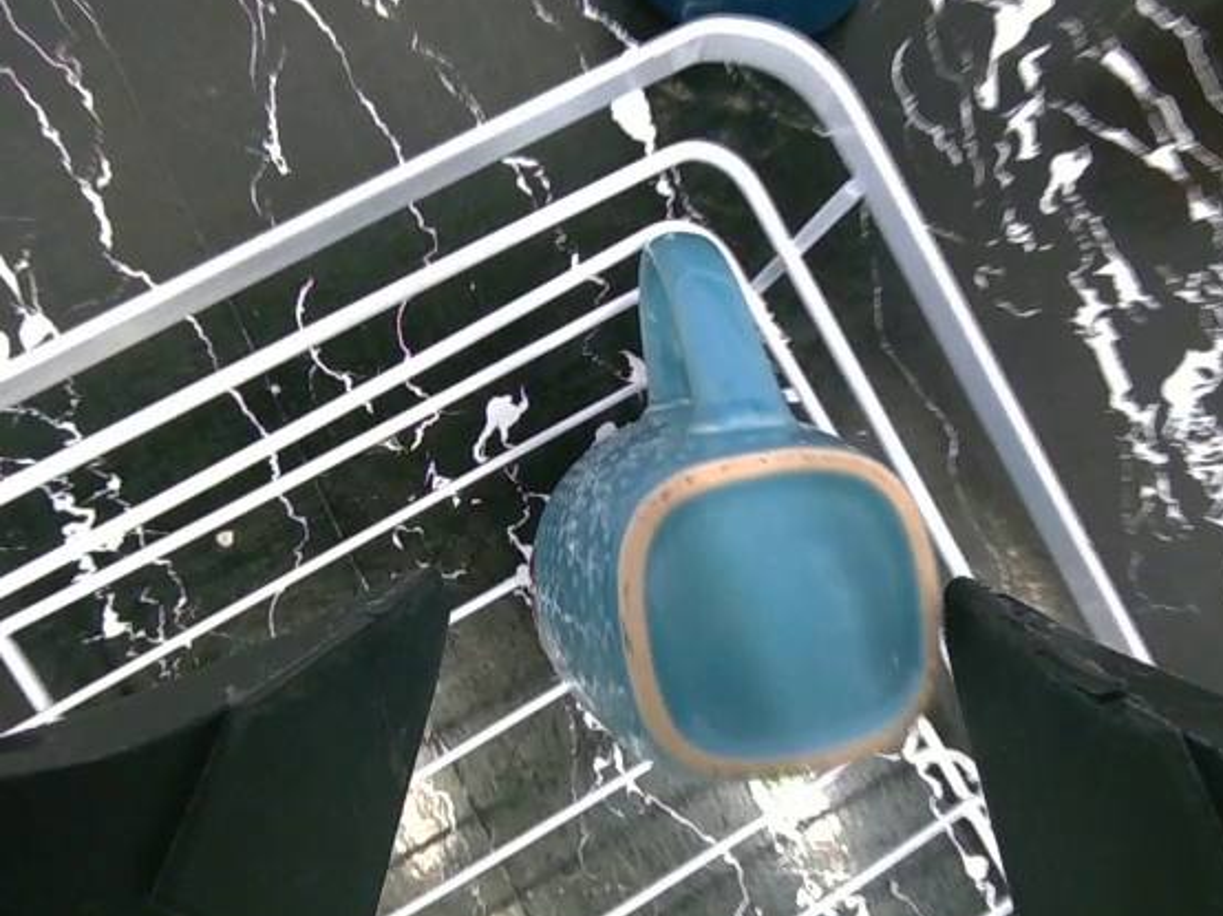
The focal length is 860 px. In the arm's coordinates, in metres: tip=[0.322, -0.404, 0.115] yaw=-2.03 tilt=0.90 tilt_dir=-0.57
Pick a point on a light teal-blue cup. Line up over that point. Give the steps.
Light teal-blue cup: at (738, 590)
Where the gripper would land: (698, 601)
Gap right in the picture ≈ 0.003 m
Gap up in the picture ≈ 0.004 m
Picture right, in the arm's axes = (cos(yaw), sin(yaw)) = (cos(-2.03), sin(-2.03)) = (-0.443, -0.896)
Picture up, in the arm's axes = (-sin(yaw), cos(yaw)) = (0.896, -0.443)
Move = gap right * picture right + gap up * picture up = 0.003 * (-0.443, -0.896) + 0.004 * (0.896, -0.443) = (0.002, -0.004) m
New position = tip + move = (0.322, -0.404) + (0.002, -0.004) = (0.324, -0.408) m
Length of the move = sqrt(0.002^2 + (-0.004)^2) = 0.004 m
Lined up to begin with (within 0.02 m)? 0.004 < 0.02, so yes
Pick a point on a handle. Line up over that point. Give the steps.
Handle: at (709, 365)
Where the gripper would land: (698, 601)
Gap right in the picture ≈ 0.002 m
Gap up in the picture ≈ 0.042 m
Picture right, in the arm's axes = (cos(yaw), sin(yaw)) = (cos(-2.03), sin(-2.03)) = (-0.443, -0.896)
Picture up, in the arm's axes = (-sin(yaw), cos(yaw)) = (0.896, -0.443)
Move = gap right * picture right + gap up * picture up = 0.002 * (-0.443, -0.896) + 0.042 * (0.896, -0.443) = (0.037, -0.020) m
New position = tip + move = (0.322, -0.404) + (0.037, -0.020) = (0.359, -0.424) m
Length of the move = sqrt(0.037^2 + (-0.020)^2) = 0.042 m
Lined up to begin with (within 0.02 m)? 0.042 >= 0.02, so no
